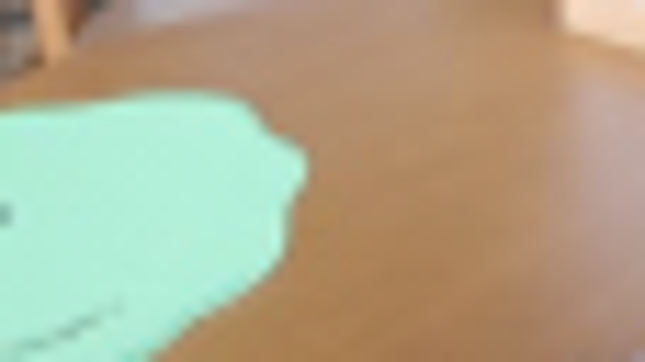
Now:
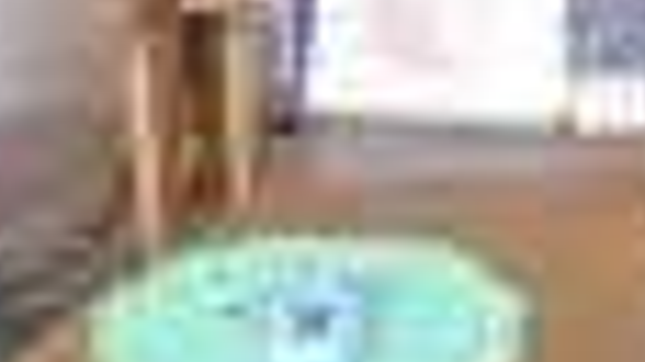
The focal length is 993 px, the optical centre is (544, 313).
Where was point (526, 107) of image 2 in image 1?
out of view
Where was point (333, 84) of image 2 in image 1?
out of view
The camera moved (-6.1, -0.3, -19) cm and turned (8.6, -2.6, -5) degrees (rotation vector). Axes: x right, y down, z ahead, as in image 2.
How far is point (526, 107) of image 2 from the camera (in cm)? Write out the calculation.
Same point in image 1: out of view, so can't triangulate
Depth ~ 112.5 cm
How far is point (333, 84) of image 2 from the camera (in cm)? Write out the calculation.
Same point in image 1: out of view, so can't triangulate
Depth ~ 111.8 cm
